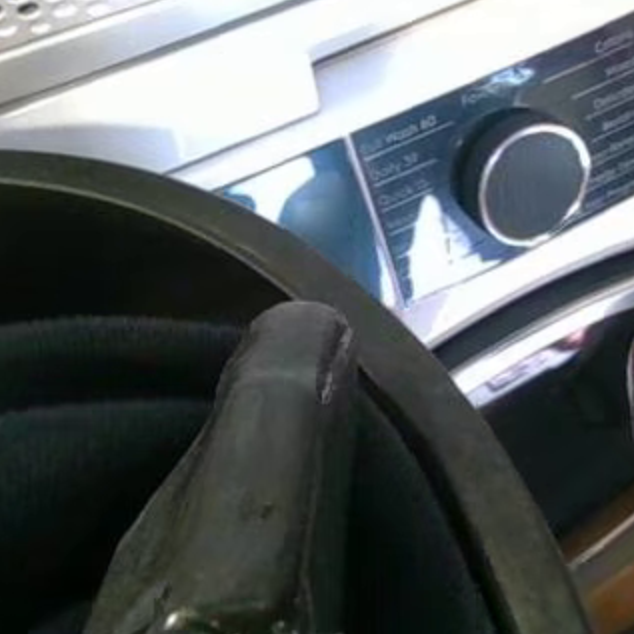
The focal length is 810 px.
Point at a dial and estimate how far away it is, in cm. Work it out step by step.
Position in the image: (525, 169)
Edges: (490, 230), (559, 122)
Size in pixels = sqrt((559 - 490)^2 + (230 - 122)^2) = 128 px
Real size ≈ 5.0 cm
Depth = focal length * real size / size in pixels = 810 * 5.0 / 128 = 31.6 cm
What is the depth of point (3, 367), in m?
0.102
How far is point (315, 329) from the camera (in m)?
0.091
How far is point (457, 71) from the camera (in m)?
0.295
